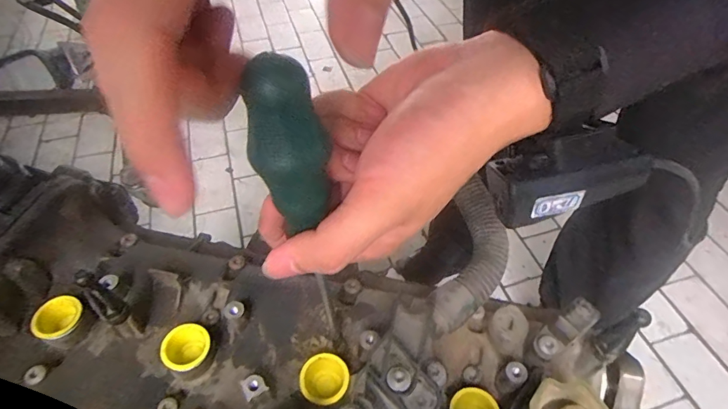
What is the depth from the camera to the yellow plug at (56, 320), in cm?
28.4
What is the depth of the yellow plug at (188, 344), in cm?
27.6
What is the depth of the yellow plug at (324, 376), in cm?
26.6
